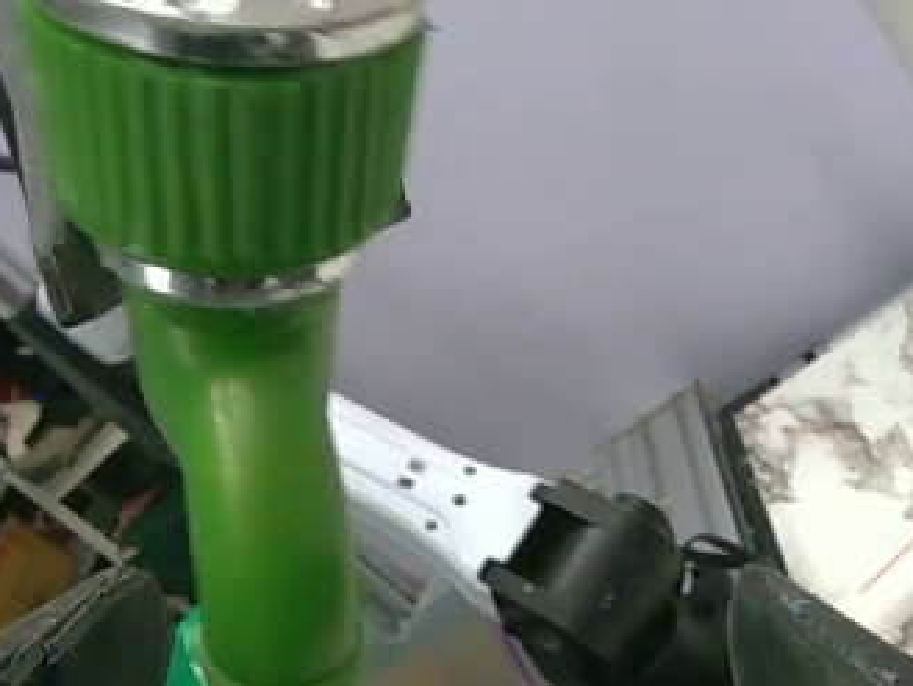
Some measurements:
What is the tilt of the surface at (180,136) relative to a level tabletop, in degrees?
81
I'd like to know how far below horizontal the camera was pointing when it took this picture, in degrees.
18
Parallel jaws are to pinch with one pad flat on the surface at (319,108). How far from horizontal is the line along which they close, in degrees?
35
